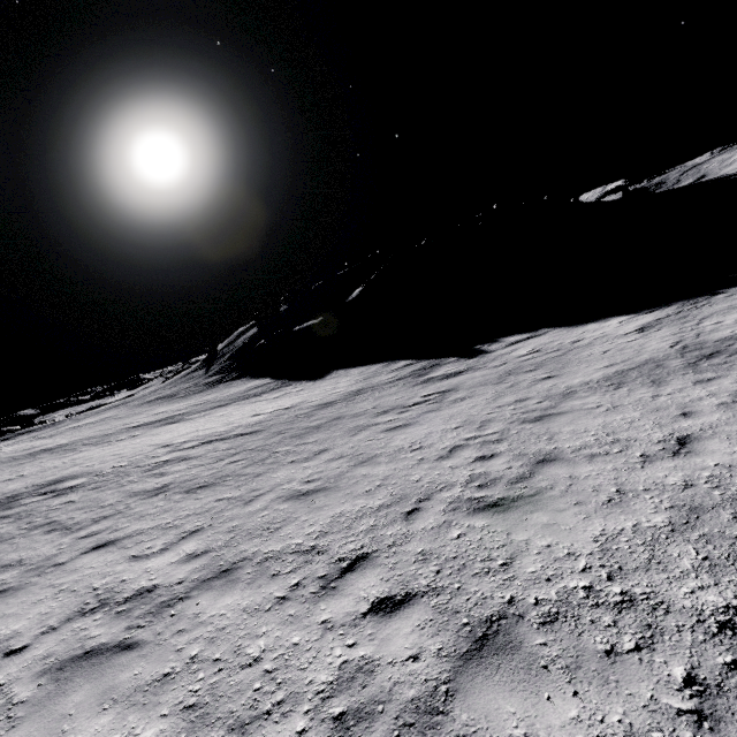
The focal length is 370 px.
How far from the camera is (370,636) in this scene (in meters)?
3.86

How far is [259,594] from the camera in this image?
4992mm

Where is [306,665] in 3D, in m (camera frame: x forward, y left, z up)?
(3.70, 0.62, -2.97)

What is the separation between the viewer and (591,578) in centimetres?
389

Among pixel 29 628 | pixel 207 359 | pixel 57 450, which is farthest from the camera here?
pixel 207 359

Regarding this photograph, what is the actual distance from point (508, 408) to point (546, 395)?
1.32 meters

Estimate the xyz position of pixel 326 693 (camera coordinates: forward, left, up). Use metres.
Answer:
(3.34, 0.38, -2.95)

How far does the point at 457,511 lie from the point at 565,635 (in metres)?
2.54

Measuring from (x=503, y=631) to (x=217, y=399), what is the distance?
35537mm

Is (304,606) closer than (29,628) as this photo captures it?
Yes

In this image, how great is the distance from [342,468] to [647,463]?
6.10m

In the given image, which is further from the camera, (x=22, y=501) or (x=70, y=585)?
(x=22, y=501)

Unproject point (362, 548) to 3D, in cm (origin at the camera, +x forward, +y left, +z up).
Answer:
(548, 9, -268)

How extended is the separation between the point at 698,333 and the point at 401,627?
14267 mm

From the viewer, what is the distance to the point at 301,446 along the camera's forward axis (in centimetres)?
1207

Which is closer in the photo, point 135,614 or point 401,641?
point 401,641

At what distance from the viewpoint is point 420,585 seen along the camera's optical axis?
14.5 feet

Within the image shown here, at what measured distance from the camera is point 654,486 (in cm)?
522

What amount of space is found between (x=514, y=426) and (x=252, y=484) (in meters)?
6.77

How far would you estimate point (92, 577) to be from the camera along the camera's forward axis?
6.63 m

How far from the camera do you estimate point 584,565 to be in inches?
161

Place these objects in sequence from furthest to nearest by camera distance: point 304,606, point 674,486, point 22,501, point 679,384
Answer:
point 22,501 > point 679,384 > point 674,486 > point 304,606

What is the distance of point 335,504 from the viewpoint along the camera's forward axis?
7.16m
